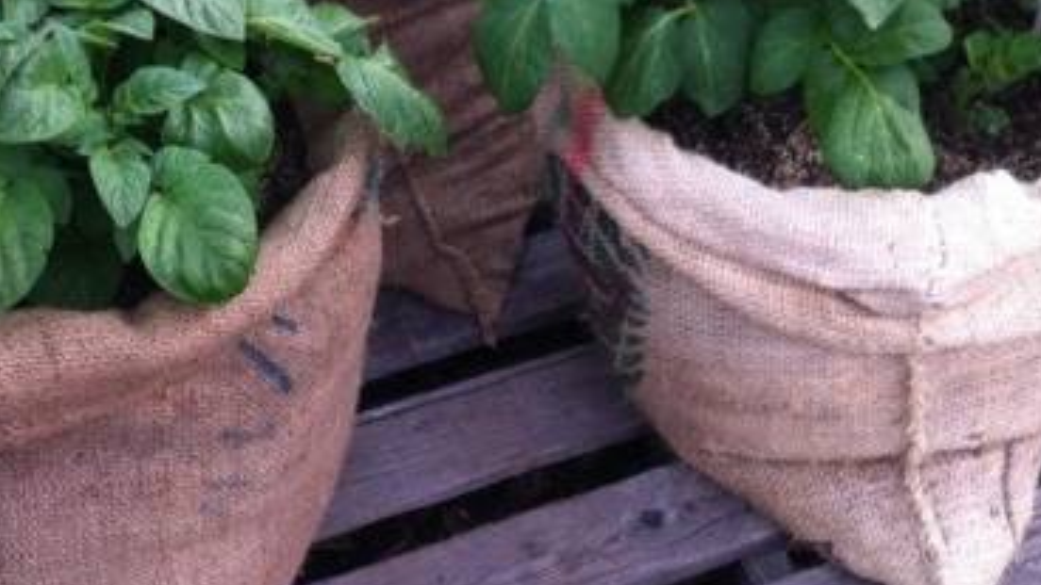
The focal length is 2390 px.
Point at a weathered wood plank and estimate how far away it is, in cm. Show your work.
Position in the image: (479, 436)
Opposite edges: (338, 487), (618, 385)
Span in pixels = sqrt((618 - 338)^2 + (487 - 385)^2) = 298 px
Actual span: about 23.1 cm
Depth = focal length * actual span / span in pixels = 2390 * 23.1 / 298 = 185.3 cm
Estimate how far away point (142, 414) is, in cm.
156.2
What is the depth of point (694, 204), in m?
1.641
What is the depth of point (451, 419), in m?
1.860
